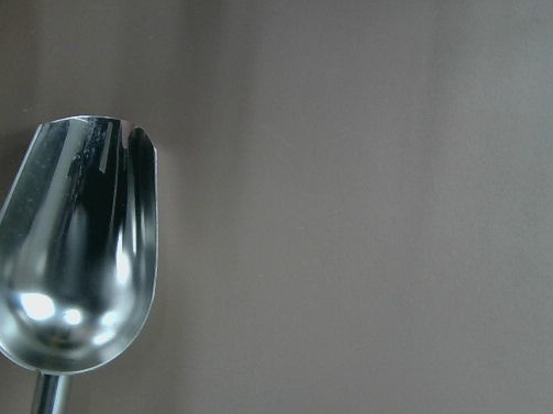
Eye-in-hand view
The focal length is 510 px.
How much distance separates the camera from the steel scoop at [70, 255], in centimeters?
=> 29.1
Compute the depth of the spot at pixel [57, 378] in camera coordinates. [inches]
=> 11.4
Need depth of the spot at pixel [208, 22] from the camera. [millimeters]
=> 310
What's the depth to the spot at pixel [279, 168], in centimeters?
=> 32.0
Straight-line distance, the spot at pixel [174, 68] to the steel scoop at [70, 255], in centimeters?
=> 12.7
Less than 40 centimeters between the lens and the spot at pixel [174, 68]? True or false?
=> true
